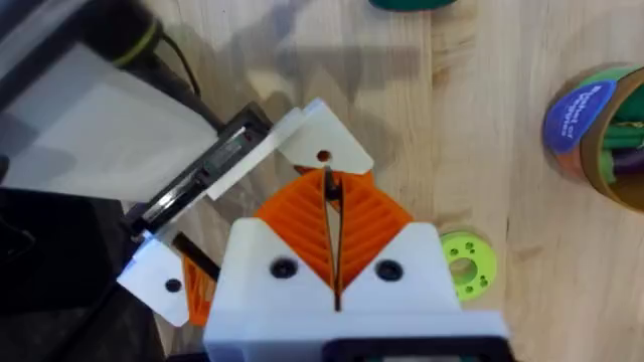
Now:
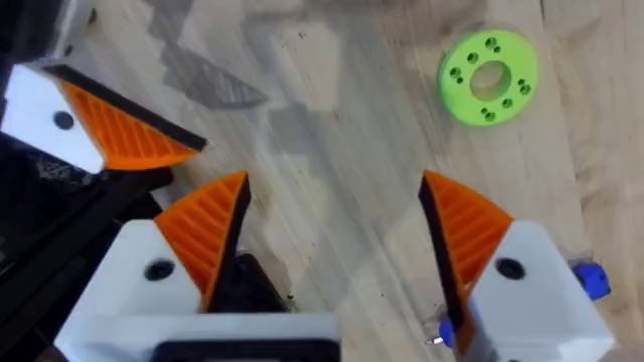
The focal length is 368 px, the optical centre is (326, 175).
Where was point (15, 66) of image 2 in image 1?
[157, 241]
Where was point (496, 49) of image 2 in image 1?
[472, 251]
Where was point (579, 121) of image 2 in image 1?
[513, 311]
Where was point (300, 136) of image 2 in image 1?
hidden
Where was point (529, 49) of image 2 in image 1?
[494, 258]
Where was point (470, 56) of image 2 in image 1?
[452, 250]
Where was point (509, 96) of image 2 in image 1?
[472, 284]
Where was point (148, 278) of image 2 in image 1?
on the gripper
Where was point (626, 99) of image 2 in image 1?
[547, 304]
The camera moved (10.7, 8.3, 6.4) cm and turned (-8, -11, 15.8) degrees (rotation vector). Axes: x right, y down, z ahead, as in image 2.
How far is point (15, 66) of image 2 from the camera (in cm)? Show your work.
Match in image 1: (157, 241)
Lens distortion: small
Without the rotation = (157, 241) rotated by (8, 11, -15.8) degrees = (254, 218)
Shift in x = 254 - 15 = 239 px
Pixels from centre = 254 - 326 = -72 px
Depth = (focal length * move right - pixels from centre * move ahead) / shift = (368 * 10.7 - (-72) * 6.4) / 239 = (3937.6 - (-460.8)) / 239 = 4398.4 / 239 = 18.4 cm
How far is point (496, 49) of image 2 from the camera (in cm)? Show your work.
Match in image 1: (472, 251)
Lens distortion: small
Without the rotation = (472, 251) rotated by (8, 11, -15.8) degrees = (569, 148)
Shift in y = 148 - 49 = 99 px
Pixels from centre = 148 - 175 = -27 px
Depth = (focal length * move down - pixels from centre * move ahead) / shift = (368 * 8.3 - (-27) * 6.4) / 99 = (3054.4 - (-172.8)) / 99 = 3227.2 / 99 = 32.6 cm
